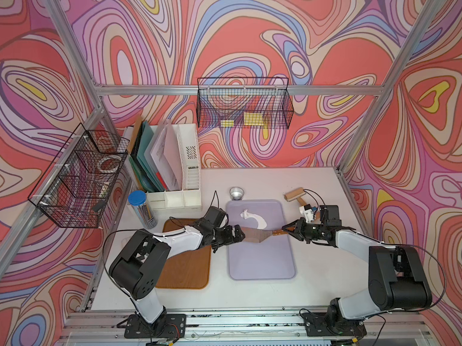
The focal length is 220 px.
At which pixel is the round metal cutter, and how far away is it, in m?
(236, 192), 1.112 m
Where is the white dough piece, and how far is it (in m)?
(260, 224), 0.992 m
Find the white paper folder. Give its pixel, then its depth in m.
(165, 154), 0.859 m
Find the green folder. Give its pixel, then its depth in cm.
(151, 184), 97.4 cm
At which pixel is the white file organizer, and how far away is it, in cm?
(188, 198), 105.4 cm
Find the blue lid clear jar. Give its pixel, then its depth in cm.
(144, 211), 89.3 cm
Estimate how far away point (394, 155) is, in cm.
87.2
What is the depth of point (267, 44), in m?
0.814
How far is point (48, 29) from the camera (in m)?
0.714
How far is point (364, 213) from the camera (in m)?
1.072
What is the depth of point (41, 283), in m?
0.670
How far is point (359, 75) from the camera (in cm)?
88.7
